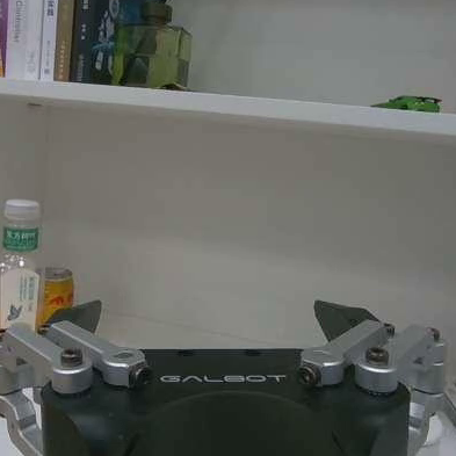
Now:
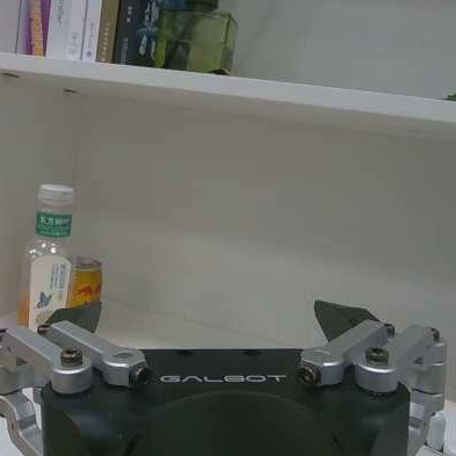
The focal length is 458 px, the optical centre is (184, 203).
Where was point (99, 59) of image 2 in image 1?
[56, 77]
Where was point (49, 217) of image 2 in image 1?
[15, 232]
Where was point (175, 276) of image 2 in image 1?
[147, 281]
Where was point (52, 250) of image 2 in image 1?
[21, 263]
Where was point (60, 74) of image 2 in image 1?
[18, 94]
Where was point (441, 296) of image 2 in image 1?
[399, 288]
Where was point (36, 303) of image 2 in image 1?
[7, 316]
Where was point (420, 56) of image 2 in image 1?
[369, 59]
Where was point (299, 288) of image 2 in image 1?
[266, 286]
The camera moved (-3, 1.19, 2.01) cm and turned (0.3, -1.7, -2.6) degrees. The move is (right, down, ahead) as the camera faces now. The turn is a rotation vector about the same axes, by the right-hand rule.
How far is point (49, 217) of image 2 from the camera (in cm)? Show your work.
In image 1: (15, 232)
Lens distortion: small
Without the rotation = (15, 232) rotated by (-0.3, 1.7, 2.6) degrees = (29, 227)
Parallax in x = 29 − 49 = -20 px
Pixels from centre = 29 − 184 = -155 px
Depth = (focal length × move right − pixels from centre × move ahead) / parallax = (458 × (-3) − (-155) × 2.01) / (-20) = (-1374 − (-311.55)) / (-20) = -1062.45 / (-20) = 53.1 cm
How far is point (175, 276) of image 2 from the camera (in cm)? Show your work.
In image 1: (147, 281)
Lens distortion: small
Without the rotation = (147, 281) rotated by (-0.3, 1.7, 2.6) degrees = (157, 282)
Parallax in x = 157 − 175 = -18 px
Pixels from centre = 157 − 184 = -27 px
Depth = (focal length × move right − pixels from centre × move ahead) / parallax = (458 × (-3) − (-27) × 2.01) / (-18) = (-1374 − (-54.27)) / (-18) = -1319.73 / (-18) = 73.3 cm
